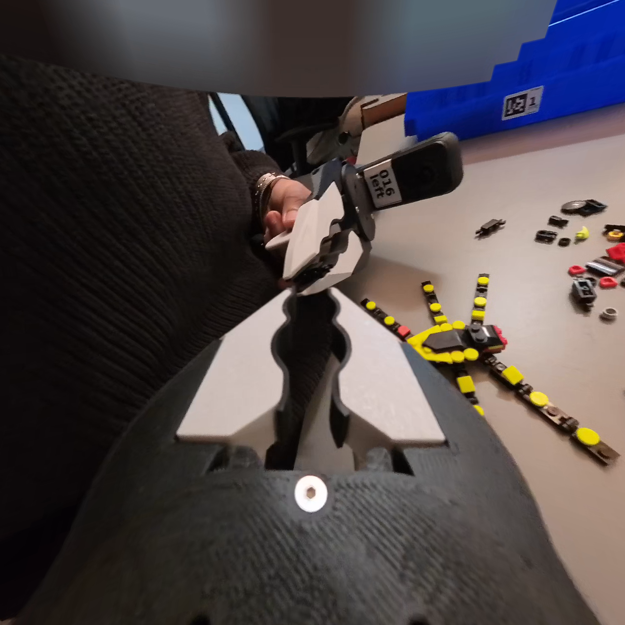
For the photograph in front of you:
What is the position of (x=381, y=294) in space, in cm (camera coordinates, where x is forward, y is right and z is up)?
(26.0, 6.9, 1.8)

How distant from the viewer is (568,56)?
1.010 feet

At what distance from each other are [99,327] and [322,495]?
0.132 meters

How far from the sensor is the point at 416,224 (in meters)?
0.315

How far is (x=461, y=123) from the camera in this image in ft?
1.299

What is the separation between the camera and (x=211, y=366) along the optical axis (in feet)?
0.274

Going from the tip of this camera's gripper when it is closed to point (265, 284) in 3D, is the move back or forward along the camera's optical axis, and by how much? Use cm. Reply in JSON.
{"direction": "forward", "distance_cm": 9.7}

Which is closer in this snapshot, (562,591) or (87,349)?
(562,591)

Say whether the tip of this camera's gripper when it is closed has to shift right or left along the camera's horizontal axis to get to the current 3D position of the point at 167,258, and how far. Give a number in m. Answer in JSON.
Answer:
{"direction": "left", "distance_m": 0.086}

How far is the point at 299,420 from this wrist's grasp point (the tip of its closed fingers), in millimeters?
110

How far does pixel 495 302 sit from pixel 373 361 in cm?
17.9

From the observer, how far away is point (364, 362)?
85mm

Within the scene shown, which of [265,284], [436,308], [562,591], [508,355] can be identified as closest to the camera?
[562,591]

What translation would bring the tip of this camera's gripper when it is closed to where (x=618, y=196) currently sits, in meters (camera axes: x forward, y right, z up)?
(0.082, 0.274, 0.090)

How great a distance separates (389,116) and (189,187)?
0.669m

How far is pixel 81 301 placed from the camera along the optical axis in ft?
0.395

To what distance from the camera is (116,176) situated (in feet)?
0.433

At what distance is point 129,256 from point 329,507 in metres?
0.149

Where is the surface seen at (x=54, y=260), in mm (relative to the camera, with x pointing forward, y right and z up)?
(113, -111, 22)

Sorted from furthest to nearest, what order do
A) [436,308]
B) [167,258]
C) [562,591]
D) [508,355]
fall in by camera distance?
[436,308] → [508,355] → [167,258] → [562,591]

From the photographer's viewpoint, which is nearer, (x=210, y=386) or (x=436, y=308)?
(x=210, y=386)

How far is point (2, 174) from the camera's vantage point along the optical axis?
0.328 feet

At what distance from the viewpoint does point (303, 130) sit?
0.876m

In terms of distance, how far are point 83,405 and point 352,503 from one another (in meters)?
0.131

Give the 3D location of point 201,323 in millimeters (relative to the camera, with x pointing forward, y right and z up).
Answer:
(181, -76, -8)

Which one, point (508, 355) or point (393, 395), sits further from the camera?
point (508, 355)

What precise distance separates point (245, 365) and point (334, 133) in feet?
3.393
